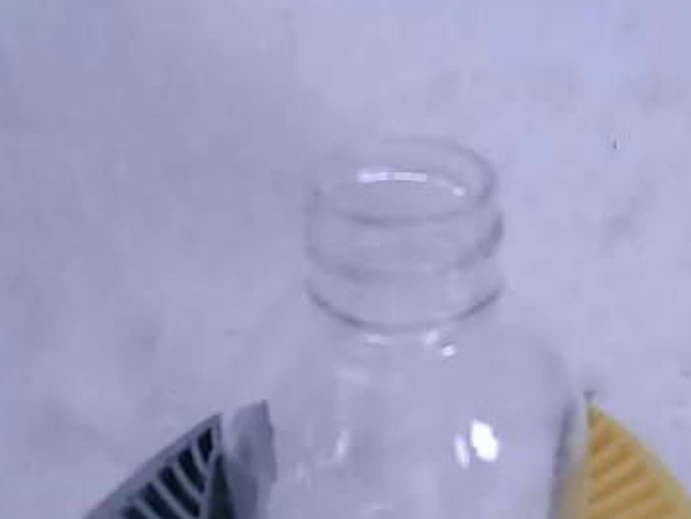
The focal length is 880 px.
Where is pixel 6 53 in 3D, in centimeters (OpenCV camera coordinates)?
(-6.0, -3.6, 16.1)

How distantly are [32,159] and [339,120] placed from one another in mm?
56

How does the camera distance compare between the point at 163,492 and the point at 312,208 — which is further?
the point at 312,208

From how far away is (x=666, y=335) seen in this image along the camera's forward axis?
16.4 cm

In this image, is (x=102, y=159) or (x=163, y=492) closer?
(x=163, y=492)

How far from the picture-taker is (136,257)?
0.16 meters

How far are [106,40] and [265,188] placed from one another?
0.125 ft

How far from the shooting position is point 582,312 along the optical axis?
0.16 metres

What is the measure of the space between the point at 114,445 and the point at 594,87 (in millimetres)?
110

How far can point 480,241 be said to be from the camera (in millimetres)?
156

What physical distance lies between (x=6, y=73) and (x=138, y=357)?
5.6cm

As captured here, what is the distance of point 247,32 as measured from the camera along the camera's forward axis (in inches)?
6.31

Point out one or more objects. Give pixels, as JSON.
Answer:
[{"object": "small clear plastic bottle", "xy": [402, 371]}]

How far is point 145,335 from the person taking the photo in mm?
164

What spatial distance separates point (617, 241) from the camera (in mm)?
163

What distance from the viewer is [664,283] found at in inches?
6.45

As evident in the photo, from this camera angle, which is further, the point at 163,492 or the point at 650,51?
the point at 650,51

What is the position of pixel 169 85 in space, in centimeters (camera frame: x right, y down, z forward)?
(-3.2, -3.1, 16.1)
